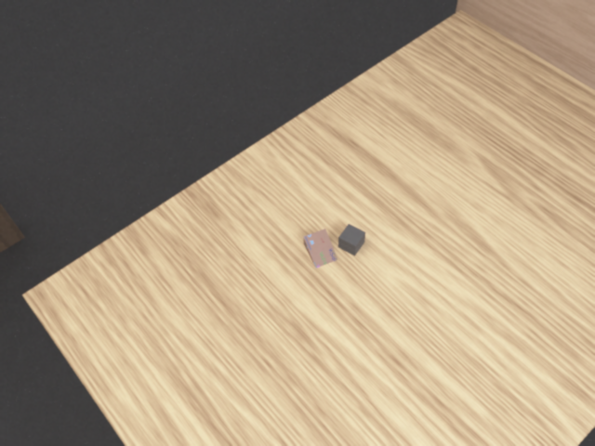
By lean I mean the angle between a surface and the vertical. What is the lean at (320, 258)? Approximately 65 degrees
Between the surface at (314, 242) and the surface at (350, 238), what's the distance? Approximately 6.0 centimeters
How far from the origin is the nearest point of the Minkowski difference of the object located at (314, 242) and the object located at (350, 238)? Approximately 1.0 centimeters
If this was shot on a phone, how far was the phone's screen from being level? Approximately 34 degrees
